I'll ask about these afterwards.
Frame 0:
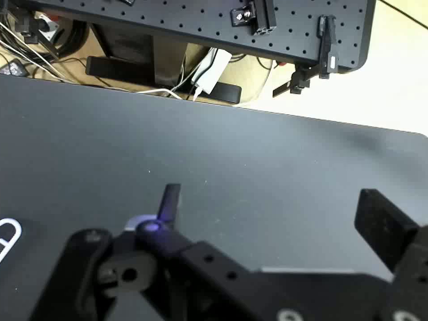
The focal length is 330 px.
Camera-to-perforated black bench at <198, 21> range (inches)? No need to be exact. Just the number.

21

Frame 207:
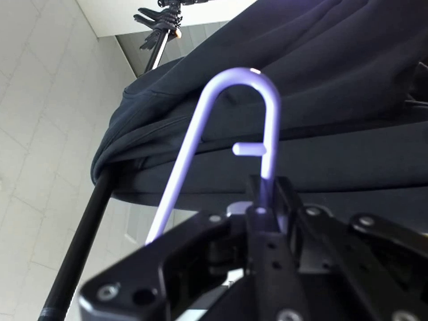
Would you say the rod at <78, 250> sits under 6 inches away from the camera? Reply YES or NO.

NO.

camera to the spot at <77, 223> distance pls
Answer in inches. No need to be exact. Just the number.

90

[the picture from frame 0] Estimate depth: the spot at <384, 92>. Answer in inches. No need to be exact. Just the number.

60

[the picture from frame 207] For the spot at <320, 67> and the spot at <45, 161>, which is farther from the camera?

spot at <45, 161>

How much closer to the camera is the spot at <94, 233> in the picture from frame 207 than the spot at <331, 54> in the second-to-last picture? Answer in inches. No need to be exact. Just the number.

7

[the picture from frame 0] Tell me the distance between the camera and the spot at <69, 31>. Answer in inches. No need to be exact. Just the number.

47

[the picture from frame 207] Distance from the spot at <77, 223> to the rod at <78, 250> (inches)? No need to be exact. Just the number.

85

